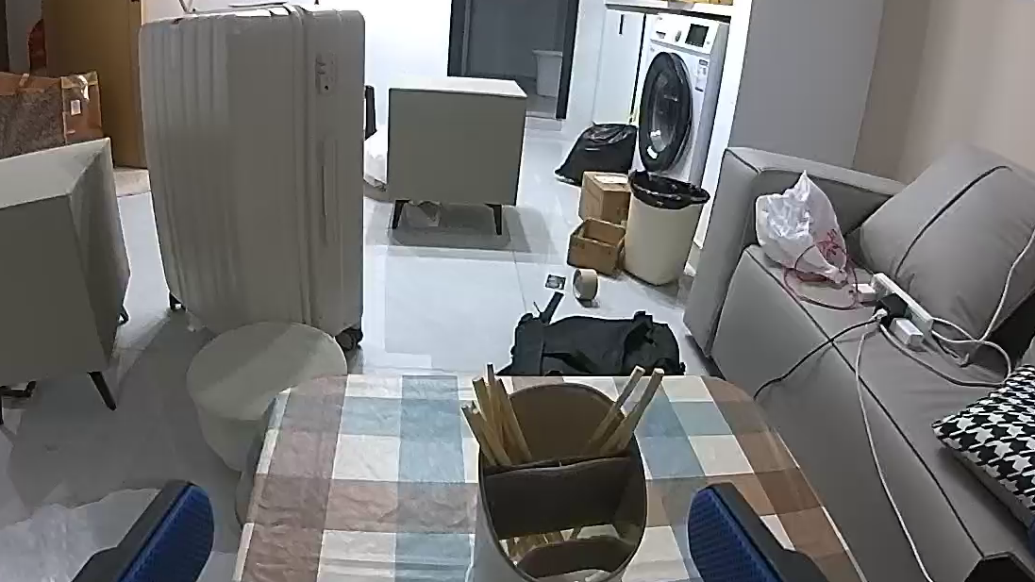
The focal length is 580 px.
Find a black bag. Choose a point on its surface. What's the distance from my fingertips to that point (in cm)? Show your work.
Where the fingertips would meet: pixel (446, 482), depth: about 13.1 cm
Black bag: pixel (577, 344), depth: about 126.4 cm
Ahead = object depth - fingertip depth = 126.4 - 13.1 = 113.3 cm
Right of the fingertips: about 28.8 cm
Down from the fingertips: about -0.3 cm
Distance = sqrt(ahead^2 + right^2 + down^2) = sqrt(113.3^2 + 28.8^2 + (-0.3)^2) = 116.9 cm
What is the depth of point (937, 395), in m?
0.687
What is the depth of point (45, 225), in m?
0.823
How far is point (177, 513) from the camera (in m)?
0.097
